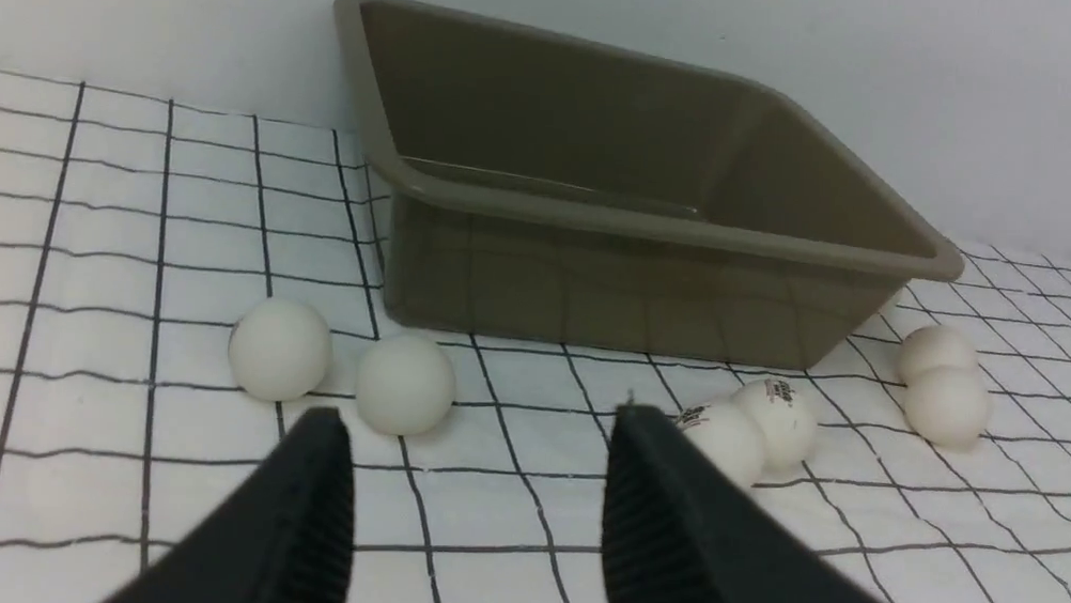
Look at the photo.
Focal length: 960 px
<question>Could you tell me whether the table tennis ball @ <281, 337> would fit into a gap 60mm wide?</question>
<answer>yep</answer>
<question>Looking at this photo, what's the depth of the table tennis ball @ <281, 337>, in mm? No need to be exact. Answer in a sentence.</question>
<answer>From the viewpoint of this photo, the table tennis ball @ <281, 337> is 364mm away.</answer>
